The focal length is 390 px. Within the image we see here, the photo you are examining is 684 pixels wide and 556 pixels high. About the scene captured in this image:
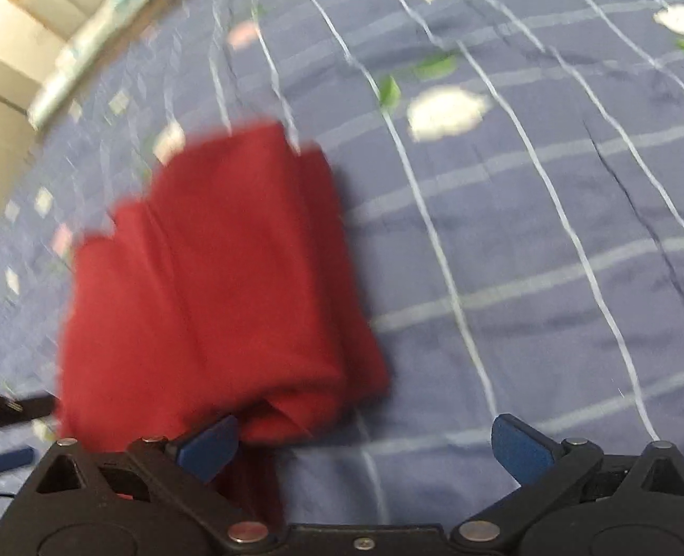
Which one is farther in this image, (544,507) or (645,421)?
(645,421)

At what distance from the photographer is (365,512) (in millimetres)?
175

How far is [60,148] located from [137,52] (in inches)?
9.40

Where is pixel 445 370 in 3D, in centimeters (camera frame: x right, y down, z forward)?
(5.0, 4.4, 18.2)

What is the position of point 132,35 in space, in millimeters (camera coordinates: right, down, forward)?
(-581, -685, 826)

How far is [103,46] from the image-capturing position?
3.138ft

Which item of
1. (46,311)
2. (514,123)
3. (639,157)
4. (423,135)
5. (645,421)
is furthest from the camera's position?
(46,311)

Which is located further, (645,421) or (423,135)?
(423,135)

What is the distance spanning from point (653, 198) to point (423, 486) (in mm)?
190

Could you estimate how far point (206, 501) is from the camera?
2.40 inches

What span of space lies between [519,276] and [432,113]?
0.12 meters

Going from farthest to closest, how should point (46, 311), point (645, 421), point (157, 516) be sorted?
point (46, 311)
point (645, 421)
point (157, 516)

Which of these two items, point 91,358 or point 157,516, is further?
point 91,358

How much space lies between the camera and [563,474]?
6.5 cm

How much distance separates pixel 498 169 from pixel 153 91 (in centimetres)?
46.1

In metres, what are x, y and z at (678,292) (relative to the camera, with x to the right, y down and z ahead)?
(0.160, 0.001, 0.139)

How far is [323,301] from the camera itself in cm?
18.8

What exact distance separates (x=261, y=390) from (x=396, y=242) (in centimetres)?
10.6

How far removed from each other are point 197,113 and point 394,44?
21.6 centimetres

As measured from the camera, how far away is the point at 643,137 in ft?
0.55

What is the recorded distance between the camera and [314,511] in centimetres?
18.8

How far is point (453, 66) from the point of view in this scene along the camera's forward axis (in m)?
0.24

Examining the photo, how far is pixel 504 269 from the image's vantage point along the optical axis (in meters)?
0.18
